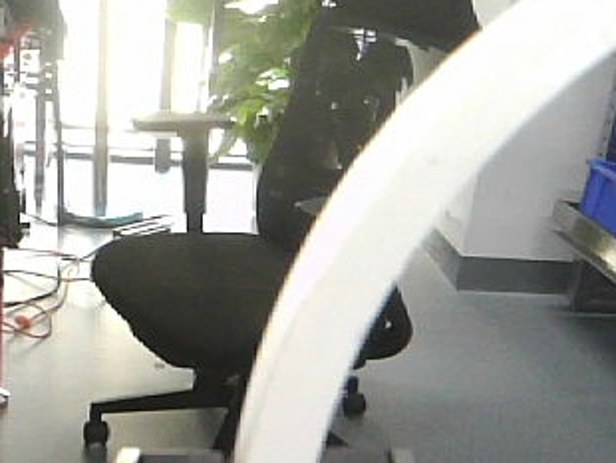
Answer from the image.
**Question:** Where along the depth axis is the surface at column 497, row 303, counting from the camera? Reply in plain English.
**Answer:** Looks like 9.6 feet.

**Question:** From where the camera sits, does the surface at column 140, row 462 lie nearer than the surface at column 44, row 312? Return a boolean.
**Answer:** true

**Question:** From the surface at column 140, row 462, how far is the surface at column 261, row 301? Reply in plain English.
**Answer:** That's roughly 5.6 feet.

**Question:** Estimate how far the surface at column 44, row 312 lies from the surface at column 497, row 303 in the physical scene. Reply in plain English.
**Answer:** Roughly 4.3 feet in a straight line.

